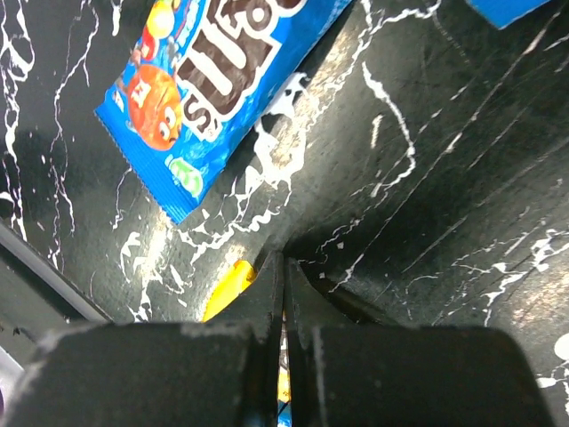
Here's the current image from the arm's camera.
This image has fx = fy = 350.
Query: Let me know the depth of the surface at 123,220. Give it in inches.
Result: Approx. 7.6 in.
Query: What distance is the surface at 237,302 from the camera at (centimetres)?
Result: Approx. 9.0 cm.
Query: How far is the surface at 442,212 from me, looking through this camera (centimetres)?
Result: Approx. 11.6 cm.
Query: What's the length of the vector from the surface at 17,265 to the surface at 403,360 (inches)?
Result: Approx. 13.1 in.
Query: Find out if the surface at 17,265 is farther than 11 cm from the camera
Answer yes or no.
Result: Yes.
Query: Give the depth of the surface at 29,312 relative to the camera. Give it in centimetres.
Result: Approx. 28.6 cm.
